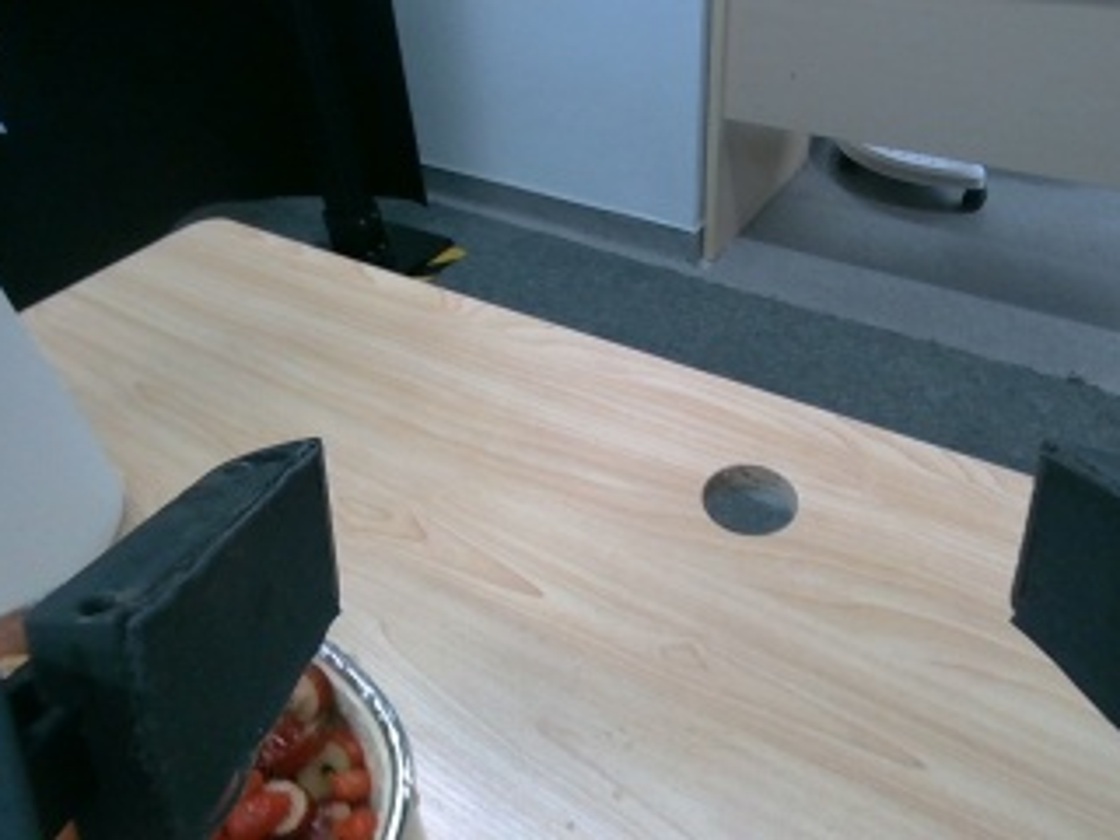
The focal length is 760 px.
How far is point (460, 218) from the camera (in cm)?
188.4
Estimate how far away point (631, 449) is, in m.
0.431
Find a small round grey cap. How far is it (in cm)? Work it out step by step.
Location: (750, 502)
Edge pixels: (701, 498), (796, 498)
Size in pixels = 796 - 701 = 95 px
Actual size ≈ 4.9 cm
Depth = focal length * actual size / size in pixels = 760 * 4.9 / 95 = 39.2 cm
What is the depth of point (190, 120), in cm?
151.7
